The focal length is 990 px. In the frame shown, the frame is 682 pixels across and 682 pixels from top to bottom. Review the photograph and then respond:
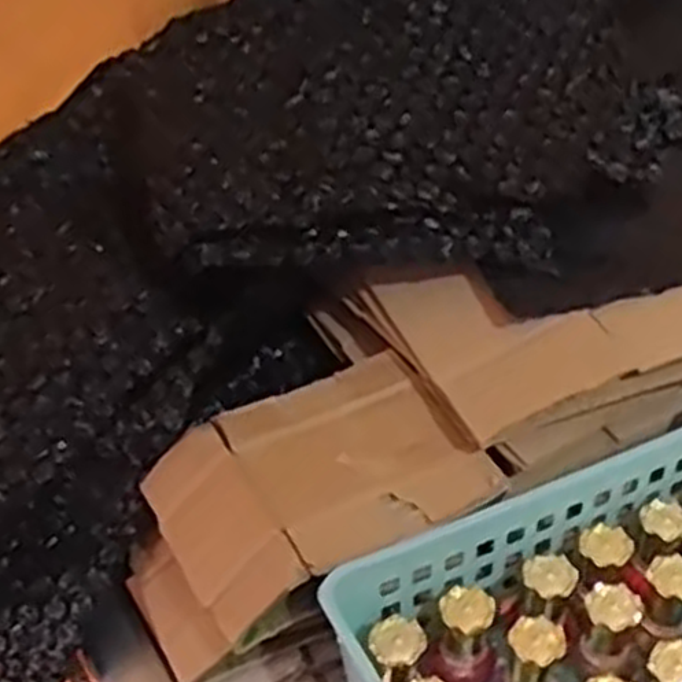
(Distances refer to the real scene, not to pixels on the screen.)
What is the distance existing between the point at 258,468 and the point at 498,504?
10.4 centimetres

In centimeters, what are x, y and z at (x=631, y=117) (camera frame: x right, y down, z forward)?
(14.4, -10.9, 50.0)

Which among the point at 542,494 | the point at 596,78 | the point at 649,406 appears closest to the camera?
the point at 542,494

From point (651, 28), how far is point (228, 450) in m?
0.311

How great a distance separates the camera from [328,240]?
46.2 cm

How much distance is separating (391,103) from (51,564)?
0.891 feet

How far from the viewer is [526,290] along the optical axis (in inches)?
18.02

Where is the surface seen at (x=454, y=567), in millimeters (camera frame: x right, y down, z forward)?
(48, 95, 406)

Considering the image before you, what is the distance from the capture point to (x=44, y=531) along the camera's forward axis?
46.4 centimetres

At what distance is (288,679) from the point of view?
1.381 feet

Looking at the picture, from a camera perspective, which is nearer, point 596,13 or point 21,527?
point 21,527

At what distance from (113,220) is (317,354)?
0.414 feet

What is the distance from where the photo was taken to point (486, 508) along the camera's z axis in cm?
40.6

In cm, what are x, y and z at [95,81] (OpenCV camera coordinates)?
(-13.8, -14.4, 58.3)

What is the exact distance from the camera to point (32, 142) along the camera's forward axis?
1.874ft

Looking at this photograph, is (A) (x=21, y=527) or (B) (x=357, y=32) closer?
(A) (x=21, y=527)

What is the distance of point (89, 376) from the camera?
45.6 cm

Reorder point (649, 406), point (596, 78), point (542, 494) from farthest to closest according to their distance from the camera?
point (596, 78) > point (649, 406) > point (542, 494)

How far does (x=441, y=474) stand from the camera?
417 millimetres

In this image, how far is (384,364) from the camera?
473 mm

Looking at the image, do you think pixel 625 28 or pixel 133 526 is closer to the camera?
pixel 133 526

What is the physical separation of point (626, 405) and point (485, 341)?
0.231ft

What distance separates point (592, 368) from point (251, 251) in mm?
159
